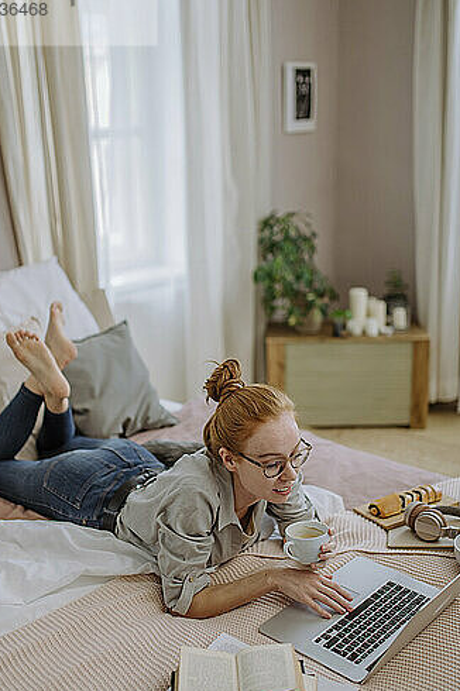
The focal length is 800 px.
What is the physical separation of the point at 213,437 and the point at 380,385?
2.12m

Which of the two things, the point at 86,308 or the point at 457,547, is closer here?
the point at 457,547

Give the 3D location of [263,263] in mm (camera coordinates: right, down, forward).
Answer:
(159, -396, 3867)

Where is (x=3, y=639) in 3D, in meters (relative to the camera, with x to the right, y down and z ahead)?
(-0.43, 0.56, 1.52)

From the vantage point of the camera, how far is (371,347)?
11.8ft

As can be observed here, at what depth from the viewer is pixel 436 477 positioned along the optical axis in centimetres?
216

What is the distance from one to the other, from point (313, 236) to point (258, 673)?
2.78 meters

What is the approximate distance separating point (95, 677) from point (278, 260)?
2.42 meters

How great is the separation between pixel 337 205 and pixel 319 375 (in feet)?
3.58

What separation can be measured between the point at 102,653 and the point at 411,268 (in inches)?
118

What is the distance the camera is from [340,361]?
3642mm

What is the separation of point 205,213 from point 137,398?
123 cm

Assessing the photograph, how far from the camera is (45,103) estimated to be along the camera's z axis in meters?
2.83

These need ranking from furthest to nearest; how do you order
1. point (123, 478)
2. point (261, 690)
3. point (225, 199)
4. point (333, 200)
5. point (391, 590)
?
1. point (333, 200)
2. point (225, 199)
3. point (123, 478)
4. point (391, 590)
5. point (261, 690)

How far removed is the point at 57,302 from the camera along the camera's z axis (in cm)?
243

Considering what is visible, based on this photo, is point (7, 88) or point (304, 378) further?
point (304, 378)

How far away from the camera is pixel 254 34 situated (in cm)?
354

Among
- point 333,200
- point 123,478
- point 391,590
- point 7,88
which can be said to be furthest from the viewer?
point 333,200

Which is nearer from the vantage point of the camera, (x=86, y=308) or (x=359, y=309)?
(x=86, y=308)

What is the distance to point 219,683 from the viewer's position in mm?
1298

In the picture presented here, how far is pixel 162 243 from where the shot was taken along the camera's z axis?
3497mm

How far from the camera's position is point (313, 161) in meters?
4.11

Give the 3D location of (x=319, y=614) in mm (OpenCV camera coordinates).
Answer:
(173, 519, 1537)
